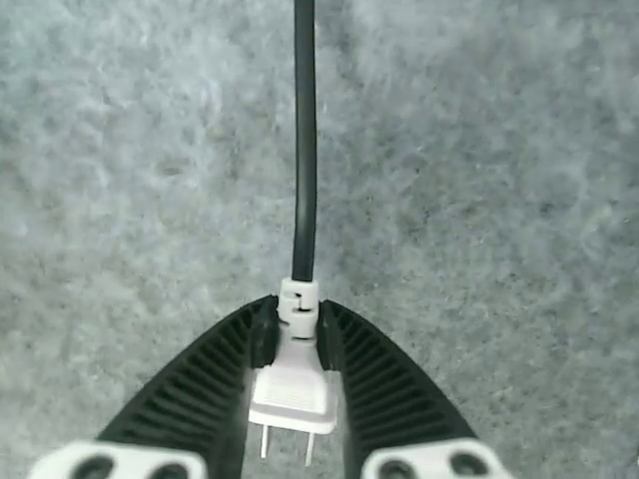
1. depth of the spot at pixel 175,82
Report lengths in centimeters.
14.0 cm
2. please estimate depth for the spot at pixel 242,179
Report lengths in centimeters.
14.9 cm
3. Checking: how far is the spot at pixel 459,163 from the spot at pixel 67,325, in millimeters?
150 mm
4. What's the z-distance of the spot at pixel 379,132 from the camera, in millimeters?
143 mm
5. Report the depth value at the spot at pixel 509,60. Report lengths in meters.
0.136 m
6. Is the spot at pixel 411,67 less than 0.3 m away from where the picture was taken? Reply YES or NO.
YES
